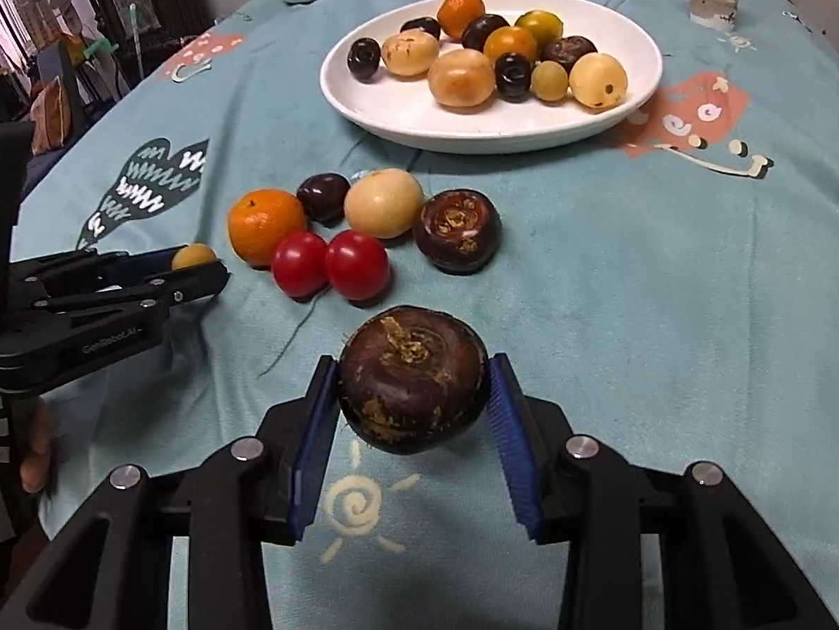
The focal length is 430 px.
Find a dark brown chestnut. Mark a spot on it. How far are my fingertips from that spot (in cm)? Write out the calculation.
Where the fingertips would meet: at (420, 376), depth ≈ 12.9 cm
Dark brown chestnut: at (414, 382), depth ≈ 10.3 cm
Ahead = object depth - fingertip depth = 10.3 - 12.9 = -2.6 cm
Right of the fingertips ≈ -0.2 cm
Down from the fingertips ≈ -0.6 cm
Distance = √(ahead² + right² + down²) = √((-2.6)² + (-0.2)² + (-0.6)²) = 2.7 cm
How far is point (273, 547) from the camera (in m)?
0.131
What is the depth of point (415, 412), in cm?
9.9
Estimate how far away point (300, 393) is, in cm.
17.7
